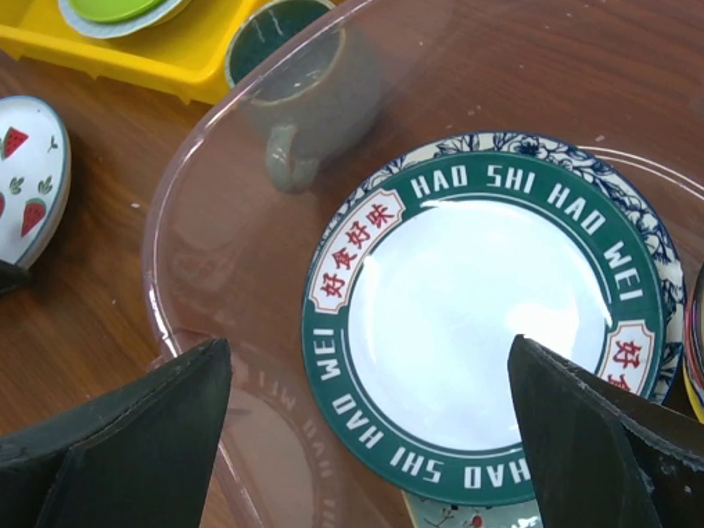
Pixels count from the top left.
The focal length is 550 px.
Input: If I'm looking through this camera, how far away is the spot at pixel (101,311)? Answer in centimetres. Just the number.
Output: 46.4
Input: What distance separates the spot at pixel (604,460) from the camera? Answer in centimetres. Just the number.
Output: 8.4
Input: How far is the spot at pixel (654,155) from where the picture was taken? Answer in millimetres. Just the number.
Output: 357
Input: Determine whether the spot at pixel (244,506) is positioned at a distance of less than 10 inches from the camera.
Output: Yes.
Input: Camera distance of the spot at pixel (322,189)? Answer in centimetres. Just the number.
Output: 43.0
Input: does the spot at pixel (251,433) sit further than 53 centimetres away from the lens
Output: No.
